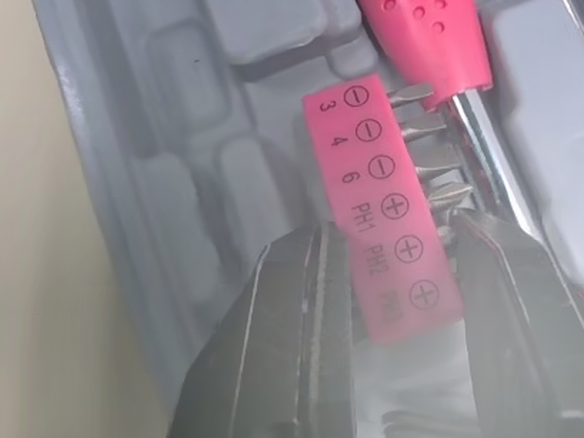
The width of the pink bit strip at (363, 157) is 0.6 inches.
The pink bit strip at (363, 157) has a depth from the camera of 3.8 inches.
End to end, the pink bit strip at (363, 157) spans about 1.7 inches.
